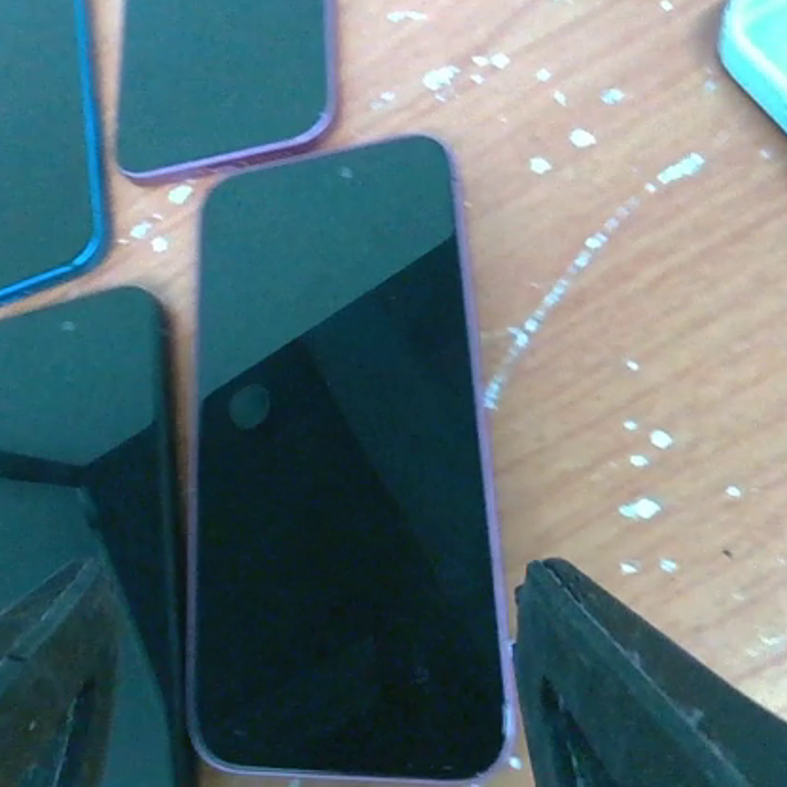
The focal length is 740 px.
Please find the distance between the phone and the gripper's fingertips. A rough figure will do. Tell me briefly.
Estimated at 0.07 m.
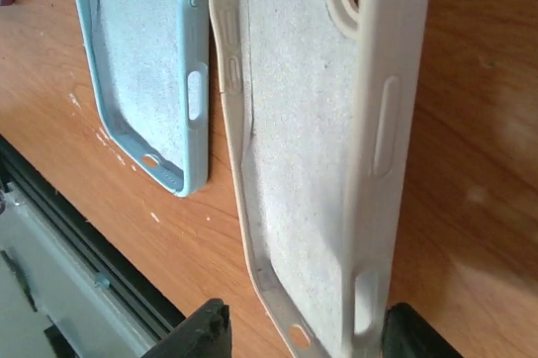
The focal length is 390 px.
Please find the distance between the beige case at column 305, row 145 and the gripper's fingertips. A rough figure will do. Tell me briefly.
Estimated at 0.05 m.
